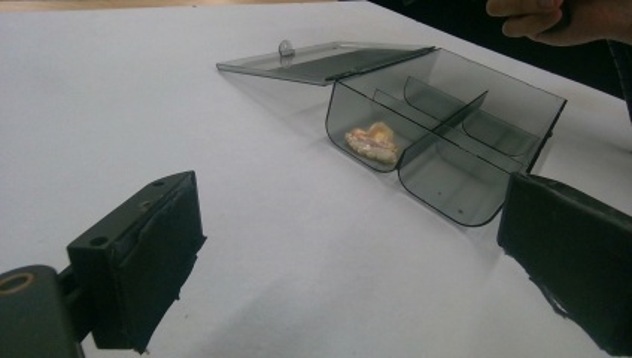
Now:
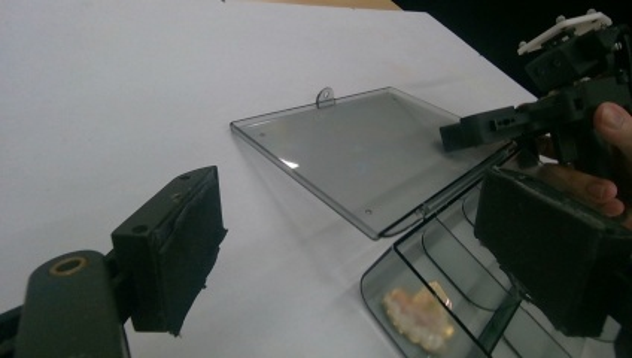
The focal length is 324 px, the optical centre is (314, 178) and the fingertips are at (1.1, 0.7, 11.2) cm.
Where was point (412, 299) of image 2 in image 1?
[366, 132]
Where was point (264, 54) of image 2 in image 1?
[233, 30]
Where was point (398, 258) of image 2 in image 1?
[342, 87]
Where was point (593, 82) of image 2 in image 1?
out of view
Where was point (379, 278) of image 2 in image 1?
[337, 117]
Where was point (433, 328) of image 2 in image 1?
[383, 146]
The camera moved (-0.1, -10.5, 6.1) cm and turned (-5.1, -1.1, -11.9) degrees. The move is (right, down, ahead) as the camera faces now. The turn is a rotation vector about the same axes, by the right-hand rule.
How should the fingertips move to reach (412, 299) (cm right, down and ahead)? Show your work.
In image 1: (366, 132)
Lens distortion: small
With the camera's turn undone = (366, 132) rotated by (5.1, 1.1, 11.9) degrees = (385, 115)
Disparity in y = 115 − 299 = -184 px
Pixels from centre = 115 − 178 = -63 px
Depth = (focal length × move down − pixels from centre × move ahead) / disparity = (324 × (-10.5) − (-63) × 6.1) / (-184) = (-3402 − (-384.3)) / (-184) = -3017.7 / (-184) = 16.4 cm
Right of the camera = (x − centre x) × depth / focal length = (412 − 314) × 16.4 / 324 = 5.0 cm
Down from the camera = (y − centre y) × depth / focal length = (299 − 178) × 16.4 / 324 = 6.1 cm
Offset = (right, down, depth) − fingertips = (5.0, 6.1, 16.4) − (1.1, 0.7, 11.2) = (3.9, 5.4, 5.2) cm
Is that point where the fingertips would close? no
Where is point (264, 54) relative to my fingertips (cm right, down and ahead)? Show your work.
In image 1: (233, 30)
Lens distortion: small
With the camera's turn undone = (233, 30) rotated by (5.1, 1.1, 11.9) degrees = (272, -19)
Disparity in y = -19 − 54 = -73 px
Pixels from centre = -19 − 178 = -197 px
Depth = (focal length × move down − pixels from centre × move ahead) / disparity = (324 × (-10.5) − (-197) × 6.1) / (-73) = (-3402 − (-1201.7)) / (-73) = -2200.3 / (-73) = 30.1 cm
Right of the camera = (x − centre x) × depth / focal length = (264 − 314) × 30.1 / 324 = -4.6 cm
Down from the camera = (y − centre y) × depth / focal length = (54 − 178) × 30.1 / 324 = -11.5 cm
Offset = (right, down, depth) − fingertips = (-4.6, -11.5, 30.1) − (1.1, 0.7, 11.2) = (-5.7, -12.2, 18.9) cm
Is that point where the fingertips would close? no
